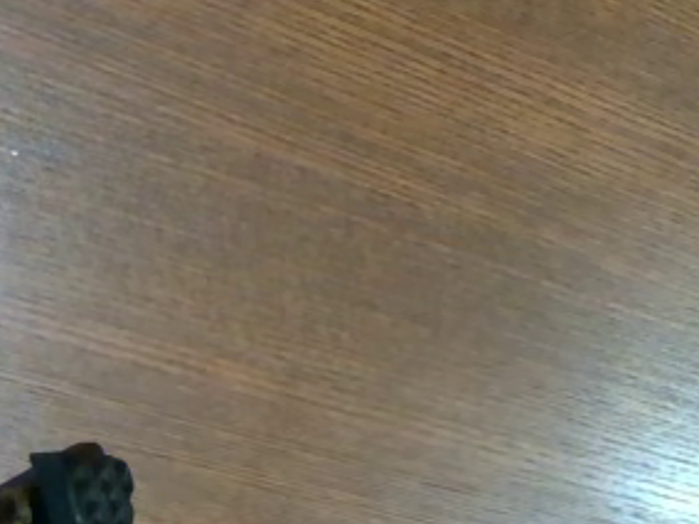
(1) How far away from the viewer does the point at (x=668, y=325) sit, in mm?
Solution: about 227 millimetres
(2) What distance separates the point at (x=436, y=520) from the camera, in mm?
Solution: about 256 millimetres
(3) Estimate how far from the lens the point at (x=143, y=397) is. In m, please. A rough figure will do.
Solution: about 0.25 metres
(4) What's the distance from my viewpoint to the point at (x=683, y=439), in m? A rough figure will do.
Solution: about 0.24 metres
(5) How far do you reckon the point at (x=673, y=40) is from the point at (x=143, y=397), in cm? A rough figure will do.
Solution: about 18 centimetres
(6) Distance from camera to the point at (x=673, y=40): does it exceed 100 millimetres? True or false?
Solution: true
